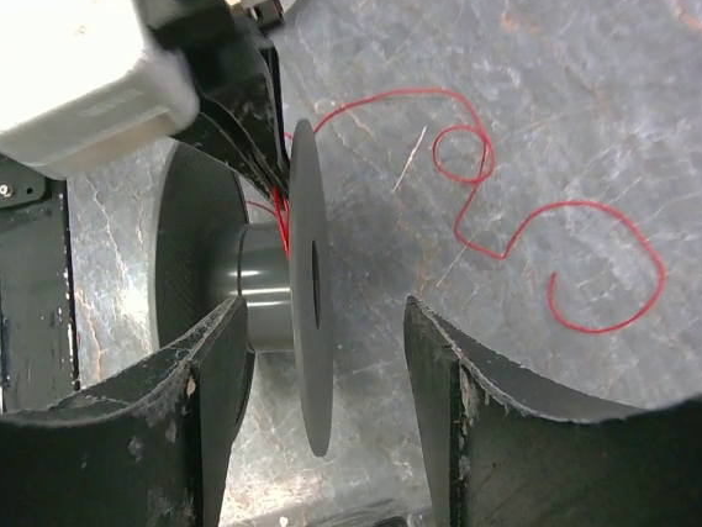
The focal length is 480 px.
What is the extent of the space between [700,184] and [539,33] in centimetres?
19.2

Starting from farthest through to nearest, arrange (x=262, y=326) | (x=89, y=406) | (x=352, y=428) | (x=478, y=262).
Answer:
(x=478, y=262)
(x=352, y=428)
(x=262, y=326)
(x=89, y=406)

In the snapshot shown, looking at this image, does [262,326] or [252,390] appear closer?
[262,326]

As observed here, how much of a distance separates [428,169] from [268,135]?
0.246 metres

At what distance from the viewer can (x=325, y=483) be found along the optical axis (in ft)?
1.208

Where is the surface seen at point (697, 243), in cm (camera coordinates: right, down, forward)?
(28.1, -1.6, 39.9)

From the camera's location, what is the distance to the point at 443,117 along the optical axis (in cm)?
43.2

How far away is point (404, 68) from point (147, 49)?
0.392 metres

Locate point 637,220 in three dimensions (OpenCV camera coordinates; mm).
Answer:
(236, -36, 405)

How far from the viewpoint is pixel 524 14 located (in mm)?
453

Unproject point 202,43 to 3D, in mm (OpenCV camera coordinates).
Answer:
(-45, -67, 142)

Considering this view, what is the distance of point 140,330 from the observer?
0.399 meters

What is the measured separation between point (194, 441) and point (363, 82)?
1.345 feet

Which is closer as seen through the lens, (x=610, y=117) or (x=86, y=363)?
(x=86, y=363)

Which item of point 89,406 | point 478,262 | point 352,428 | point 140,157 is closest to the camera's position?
point 89,406

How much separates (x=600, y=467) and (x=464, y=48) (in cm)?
46.2

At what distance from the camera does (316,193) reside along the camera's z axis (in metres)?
0.280

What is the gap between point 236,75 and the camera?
14.8 cm

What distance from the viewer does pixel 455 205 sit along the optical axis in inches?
16.27

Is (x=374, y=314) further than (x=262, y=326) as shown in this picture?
Yes

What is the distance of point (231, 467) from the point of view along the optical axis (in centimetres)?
37.3

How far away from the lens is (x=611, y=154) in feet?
1.373

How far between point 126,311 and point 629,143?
0.456 m
